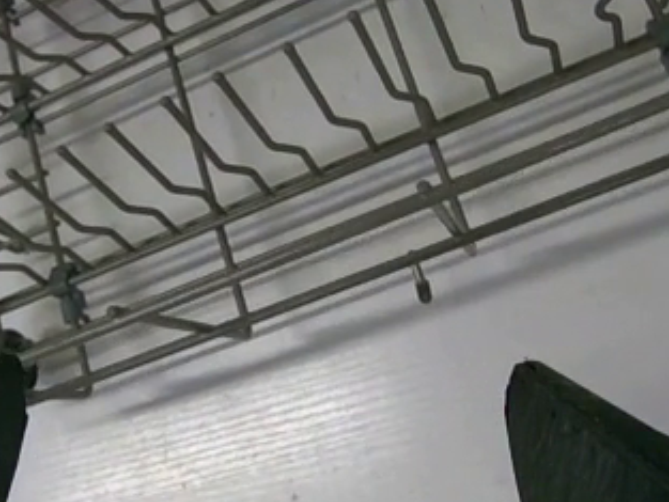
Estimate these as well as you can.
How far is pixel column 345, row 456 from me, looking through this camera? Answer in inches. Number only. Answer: 16.2
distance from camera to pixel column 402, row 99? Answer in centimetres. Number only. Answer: 42.6
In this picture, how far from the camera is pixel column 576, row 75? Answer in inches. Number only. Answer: 14.8
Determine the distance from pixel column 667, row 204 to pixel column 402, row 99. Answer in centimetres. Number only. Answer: 13.5
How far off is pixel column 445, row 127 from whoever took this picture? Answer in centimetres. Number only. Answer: 38.6
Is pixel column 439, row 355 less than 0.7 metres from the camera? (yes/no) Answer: yes
